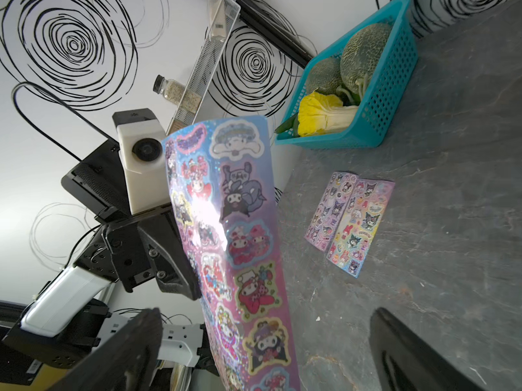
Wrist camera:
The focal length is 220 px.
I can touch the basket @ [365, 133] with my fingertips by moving 18.4 cm right, 0.1 cm up and 35.0 cm forward.
